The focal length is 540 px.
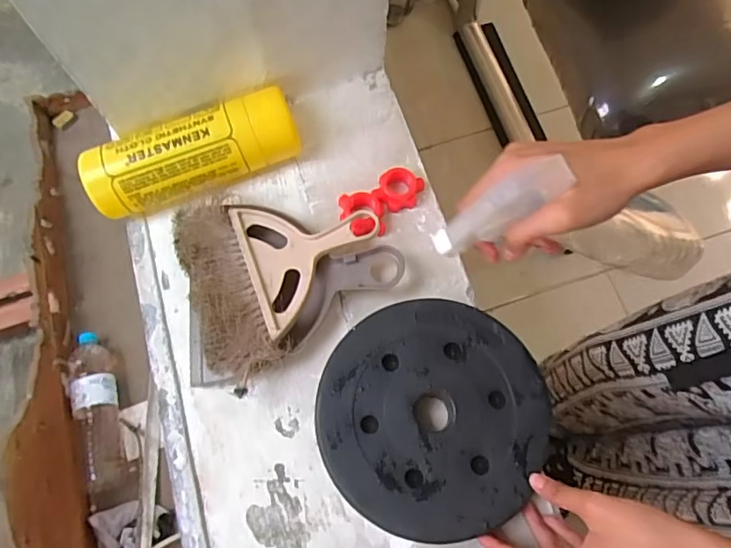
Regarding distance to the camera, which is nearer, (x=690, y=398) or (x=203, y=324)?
(x=203, y=324)

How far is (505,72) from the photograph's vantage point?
1228 mm

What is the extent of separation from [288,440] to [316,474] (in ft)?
0.12

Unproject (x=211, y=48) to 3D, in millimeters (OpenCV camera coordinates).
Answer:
(-126, -185, 439)

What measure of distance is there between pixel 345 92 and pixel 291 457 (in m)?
0.35

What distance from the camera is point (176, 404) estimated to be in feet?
1.49

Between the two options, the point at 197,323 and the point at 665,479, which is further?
the point at 665,479

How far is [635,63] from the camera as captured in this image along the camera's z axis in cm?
68.7

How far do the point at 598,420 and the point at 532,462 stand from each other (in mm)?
418

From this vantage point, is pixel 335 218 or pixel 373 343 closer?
pixel 373 343

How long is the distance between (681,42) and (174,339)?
70.4 cm

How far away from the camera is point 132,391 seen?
3.585 ft

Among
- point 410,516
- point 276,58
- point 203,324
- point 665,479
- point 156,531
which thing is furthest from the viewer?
point 156,531

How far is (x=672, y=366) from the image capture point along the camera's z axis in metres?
0.53

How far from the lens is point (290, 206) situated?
50.9 cm

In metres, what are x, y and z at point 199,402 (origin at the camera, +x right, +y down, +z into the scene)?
(-0.141, 0.109, 0.456)

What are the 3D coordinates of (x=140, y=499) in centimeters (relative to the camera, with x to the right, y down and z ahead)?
(-41.8, 41.9, 99.7)

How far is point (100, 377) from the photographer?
103.8 centimetres

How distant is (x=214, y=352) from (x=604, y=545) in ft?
1.00

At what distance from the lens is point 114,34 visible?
399 millimetres

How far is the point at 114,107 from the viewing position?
0.46m

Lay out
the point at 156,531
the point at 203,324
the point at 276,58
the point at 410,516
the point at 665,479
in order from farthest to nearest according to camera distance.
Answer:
the point at 156,531 > the point at 665,479 > the point at 276,58 > the point at 203,324 > the point at 410,516

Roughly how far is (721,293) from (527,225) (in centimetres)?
29.2
